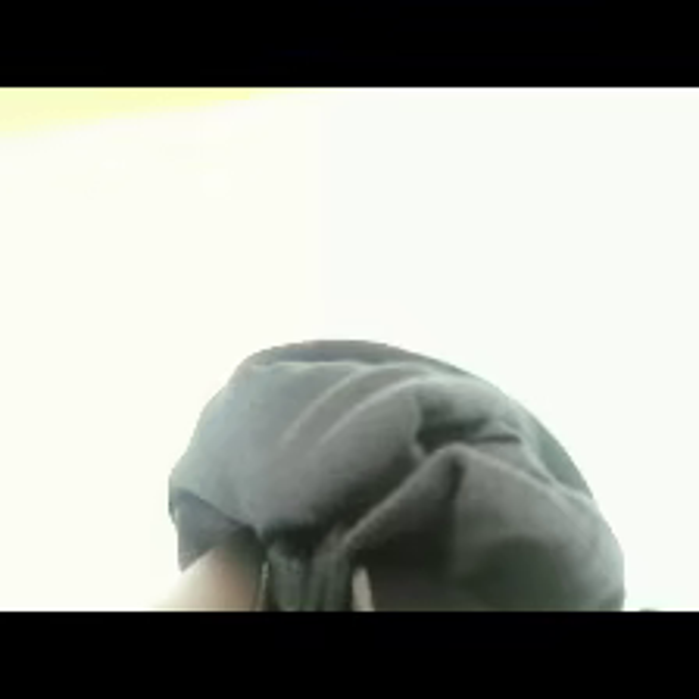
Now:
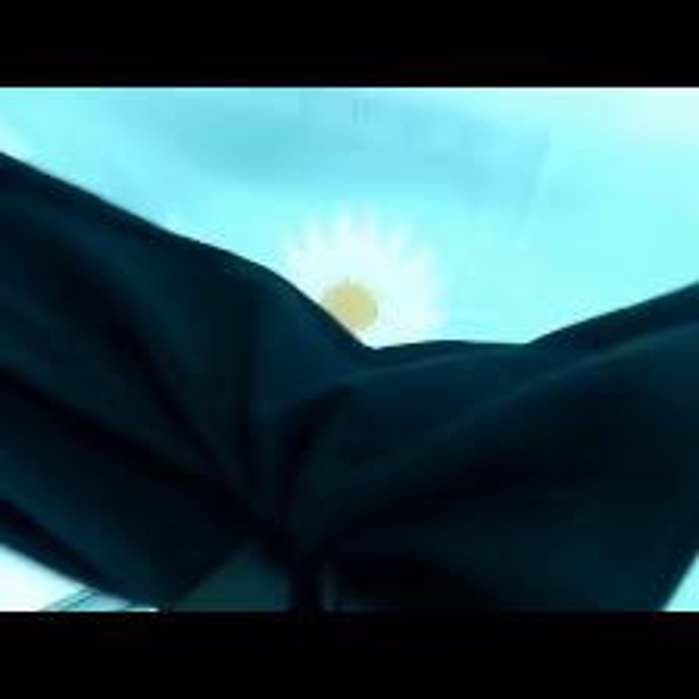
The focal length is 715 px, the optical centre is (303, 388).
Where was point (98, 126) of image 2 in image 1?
out of view
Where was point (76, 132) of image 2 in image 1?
out of view
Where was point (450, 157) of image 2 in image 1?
out of view
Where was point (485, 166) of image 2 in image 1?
out of view
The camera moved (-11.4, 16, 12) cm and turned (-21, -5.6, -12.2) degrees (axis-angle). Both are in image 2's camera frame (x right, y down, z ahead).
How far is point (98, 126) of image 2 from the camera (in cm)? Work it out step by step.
In image 1: out of view, so can't triangulate
Depth by eye ~ 49.1 cm
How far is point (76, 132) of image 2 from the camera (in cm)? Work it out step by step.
In image 1: out of view, so can't triangulate
Depth by eye ~ 49.6 cm
